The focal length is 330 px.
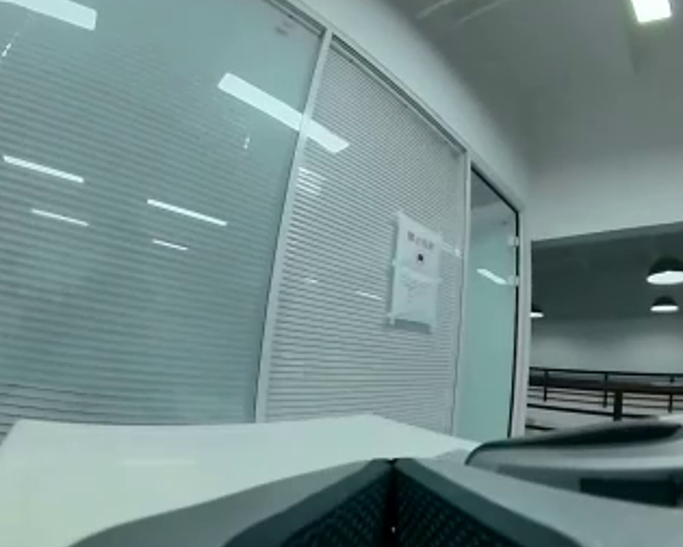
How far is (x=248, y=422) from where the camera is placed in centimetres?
86.1

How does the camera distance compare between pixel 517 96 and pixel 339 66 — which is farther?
pixel 517 96

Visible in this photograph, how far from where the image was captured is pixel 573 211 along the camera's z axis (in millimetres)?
2081

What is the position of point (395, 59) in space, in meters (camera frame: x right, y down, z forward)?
(0.242, -1.046, 1.431)

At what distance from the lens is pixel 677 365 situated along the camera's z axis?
255.7cm

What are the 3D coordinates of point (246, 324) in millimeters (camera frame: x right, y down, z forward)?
(-267, 140, 896)

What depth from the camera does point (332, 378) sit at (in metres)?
1.054

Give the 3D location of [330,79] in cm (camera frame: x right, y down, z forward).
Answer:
(-5.4, -75.0, 117.4)

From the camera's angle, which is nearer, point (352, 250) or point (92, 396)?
point (92, 396)

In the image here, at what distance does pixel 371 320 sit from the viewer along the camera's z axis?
1192mm

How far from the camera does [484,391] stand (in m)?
1.748

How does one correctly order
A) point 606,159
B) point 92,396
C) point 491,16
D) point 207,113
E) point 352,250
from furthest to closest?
1. point 606,159
2. point 491,16
3. point 352,250
4. point 207,113
5. point 92,396

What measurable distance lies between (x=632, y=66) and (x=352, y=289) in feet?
8.994

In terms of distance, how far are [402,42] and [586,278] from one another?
361.4cm

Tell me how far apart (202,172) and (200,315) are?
1.259 ft

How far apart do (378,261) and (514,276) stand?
1440 mm

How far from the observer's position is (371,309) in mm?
1197

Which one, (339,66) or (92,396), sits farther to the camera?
(339,66)

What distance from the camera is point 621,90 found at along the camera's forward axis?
1.899m

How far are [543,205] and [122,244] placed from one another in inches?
104.02

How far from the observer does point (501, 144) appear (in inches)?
83.12

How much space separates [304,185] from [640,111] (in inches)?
107.26

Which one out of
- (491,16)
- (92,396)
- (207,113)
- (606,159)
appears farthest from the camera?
(606,159)
